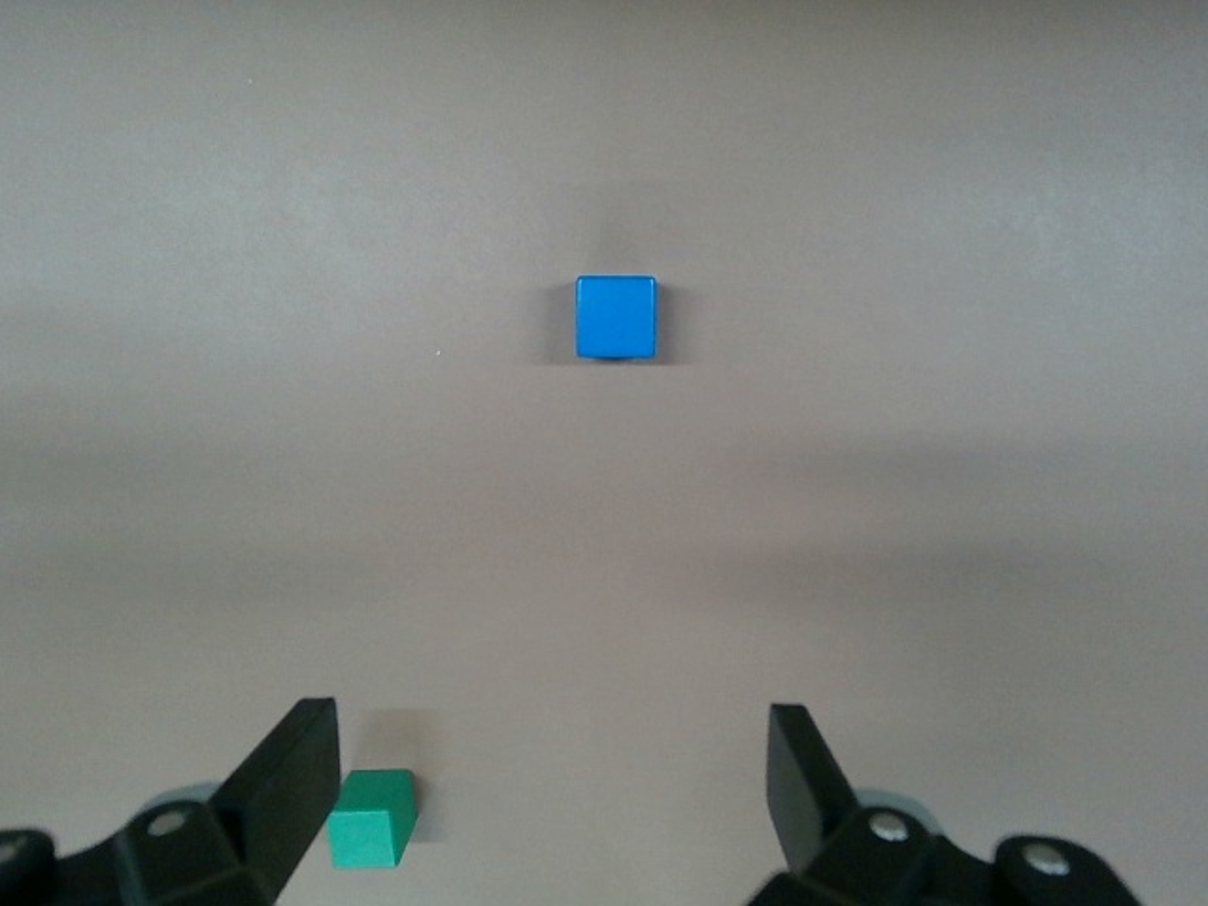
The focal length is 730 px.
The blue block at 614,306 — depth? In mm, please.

It's roughly 456mm from the lens.

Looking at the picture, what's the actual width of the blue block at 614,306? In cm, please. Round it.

Somewhere near 5cm.

